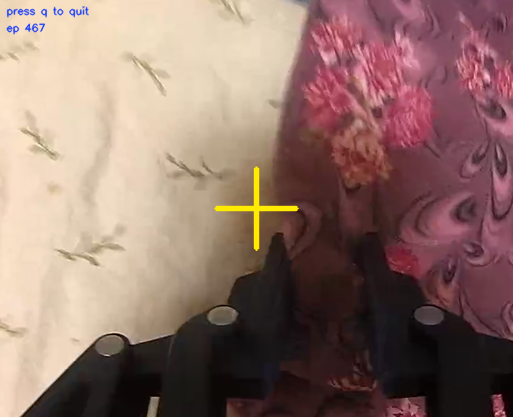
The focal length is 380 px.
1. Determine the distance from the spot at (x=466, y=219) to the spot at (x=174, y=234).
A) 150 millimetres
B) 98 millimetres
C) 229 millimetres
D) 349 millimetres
B
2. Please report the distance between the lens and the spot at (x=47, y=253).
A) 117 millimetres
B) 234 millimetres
A
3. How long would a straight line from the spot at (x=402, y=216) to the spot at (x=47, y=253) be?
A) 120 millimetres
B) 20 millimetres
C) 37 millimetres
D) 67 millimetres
A
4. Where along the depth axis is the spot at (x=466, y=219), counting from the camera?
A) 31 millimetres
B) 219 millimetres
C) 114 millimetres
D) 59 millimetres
C
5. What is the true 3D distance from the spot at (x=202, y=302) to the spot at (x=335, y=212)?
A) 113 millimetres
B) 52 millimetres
B
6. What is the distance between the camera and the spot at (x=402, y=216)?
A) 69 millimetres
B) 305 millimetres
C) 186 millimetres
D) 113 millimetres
D
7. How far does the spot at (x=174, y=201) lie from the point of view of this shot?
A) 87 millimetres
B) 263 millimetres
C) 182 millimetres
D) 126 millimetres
D
